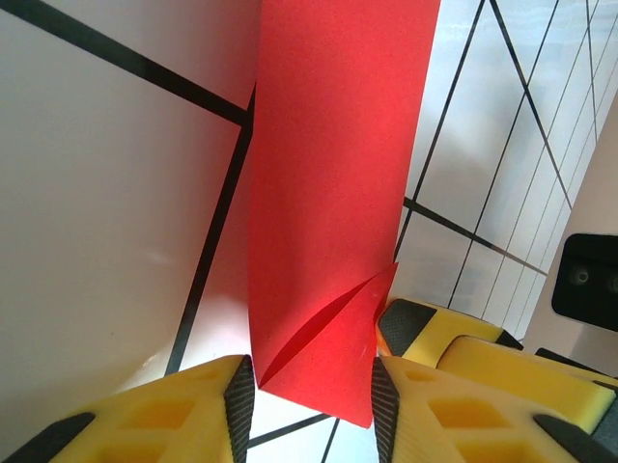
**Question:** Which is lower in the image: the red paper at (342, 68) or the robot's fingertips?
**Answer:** the robot's fingertips

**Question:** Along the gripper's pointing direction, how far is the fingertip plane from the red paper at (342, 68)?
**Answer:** 4.5 cm

